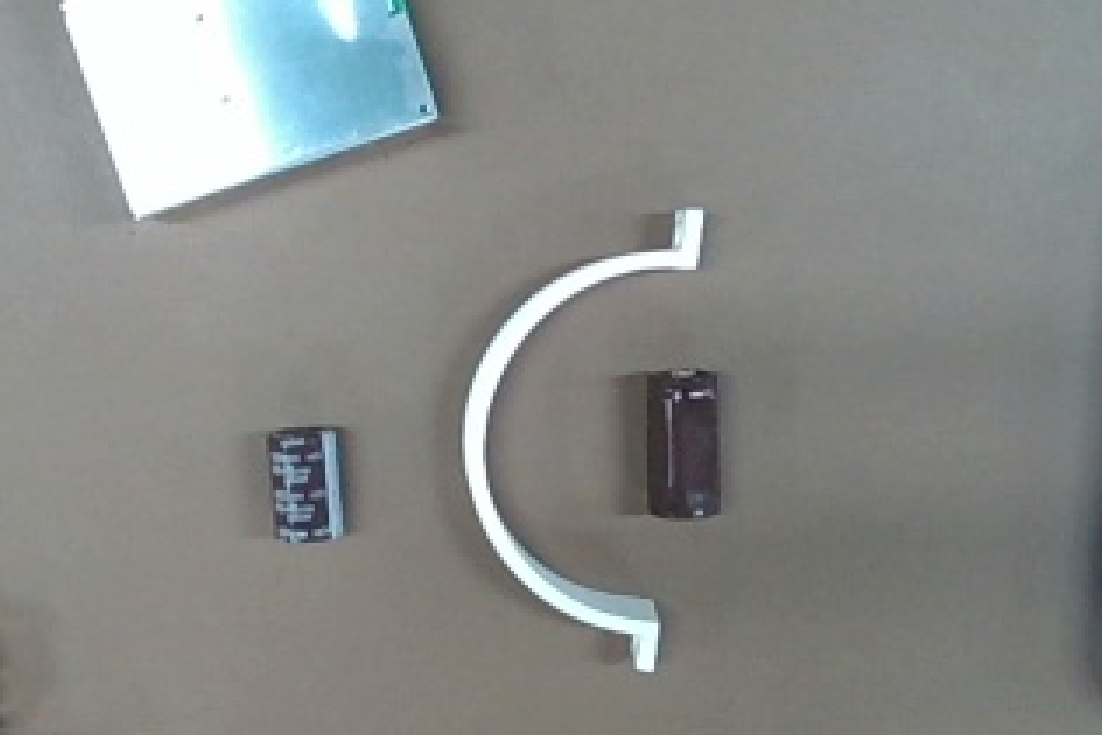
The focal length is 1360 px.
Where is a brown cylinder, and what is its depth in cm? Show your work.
Position in the image: (683, 439)
Edges: (682, 369), (682, 519)
Size in the image = 519 - 369 = 150 px
Physical size ≈ 6.4 cm
Depth = focal length × physical size / size in the image = 1360 × 6.4 / 150 = 58.0 cm
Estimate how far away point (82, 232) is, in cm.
58.8
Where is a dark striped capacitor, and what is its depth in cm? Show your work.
Position in the image: (313, 484)
Edges: (306, 428), (306, 540)
Size in the image = 540 - 428 = 112 px
Physical size ≈ 4.8 cm
Depth = focal length × physical size / size in the image = 1360 × 4.8 / 112 = 58.3 cm
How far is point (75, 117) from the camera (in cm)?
58.1
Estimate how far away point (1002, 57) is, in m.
0.577
